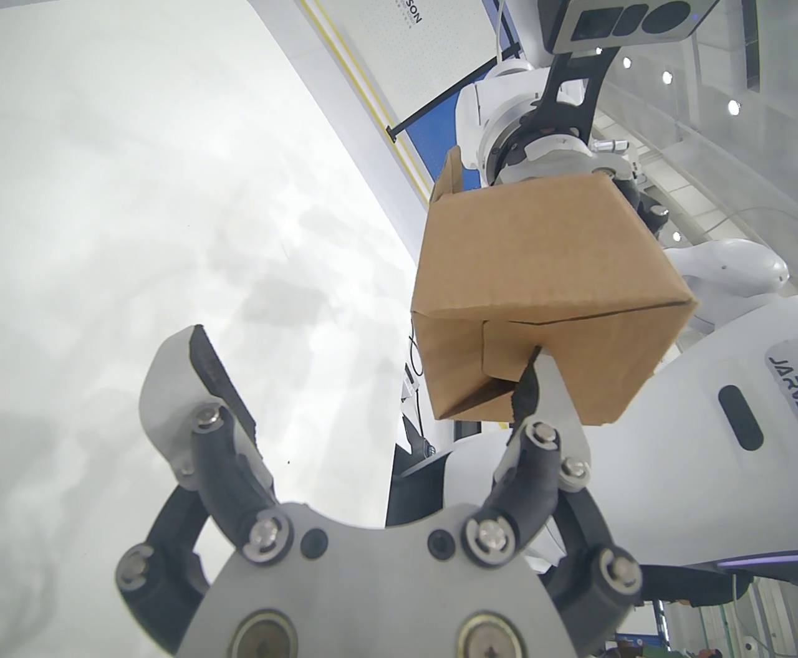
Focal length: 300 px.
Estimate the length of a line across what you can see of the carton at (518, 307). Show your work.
Actual size ≈ 8.2 cm
Edges: (412, 319), (688, 288)
Size in the image = √((688 − 412)² + (319 − 288)²) = 278 px
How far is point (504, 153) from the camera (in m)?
0.21
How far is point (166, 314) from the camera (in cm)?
23.5
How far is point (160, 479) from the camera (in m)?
0.20
